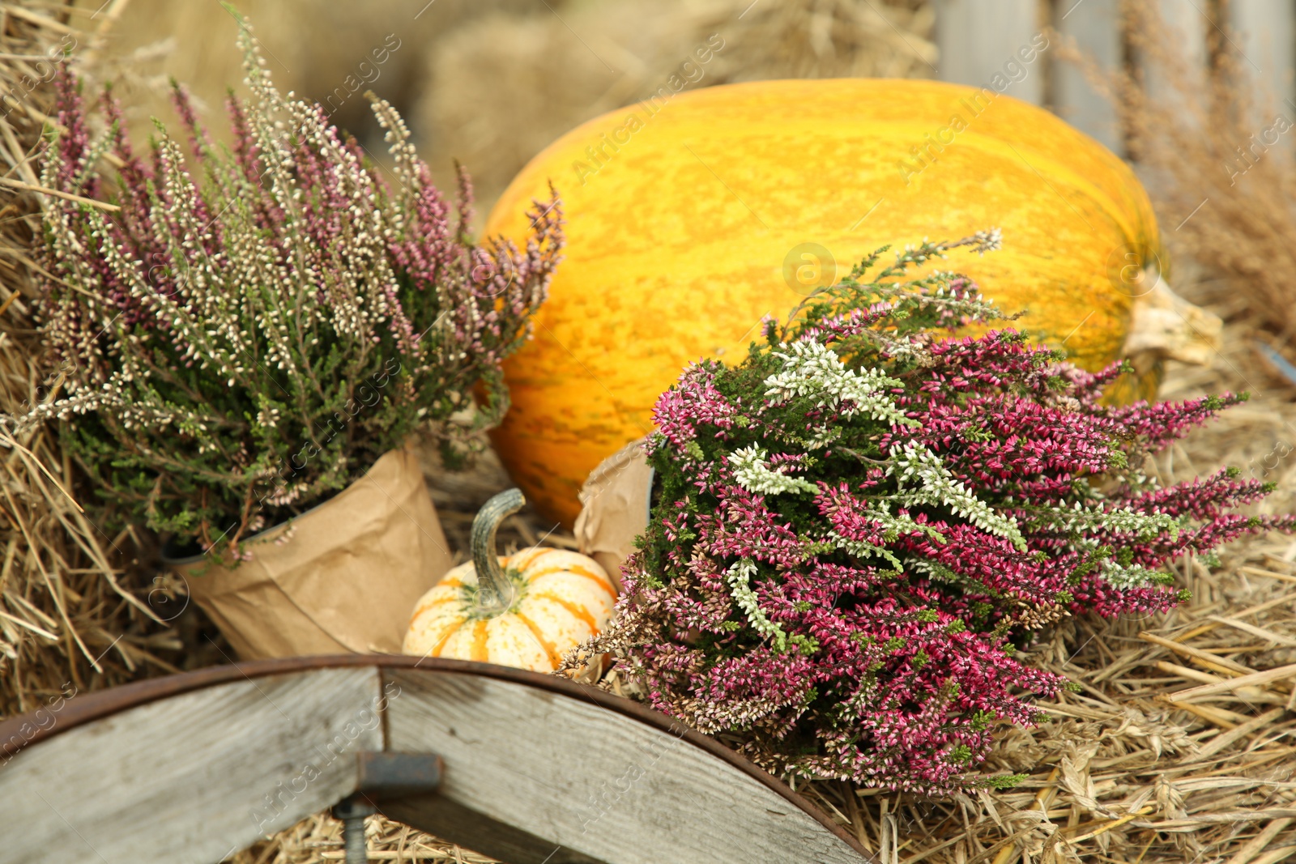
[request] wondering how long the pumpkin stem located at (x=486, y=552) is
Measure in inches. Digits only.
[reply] 2.1
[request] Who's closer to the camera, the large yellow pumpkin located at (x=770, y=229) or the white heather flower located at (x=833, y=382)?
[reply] white heather flower
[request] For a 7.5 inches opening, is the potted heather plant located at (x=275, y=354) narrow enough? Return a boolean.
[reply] False
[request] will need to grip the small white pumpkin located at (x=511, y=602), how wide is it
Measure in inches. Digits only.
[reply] 3.6
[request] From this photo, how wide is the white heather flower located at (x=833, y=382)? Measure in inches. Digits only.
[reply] 0.8
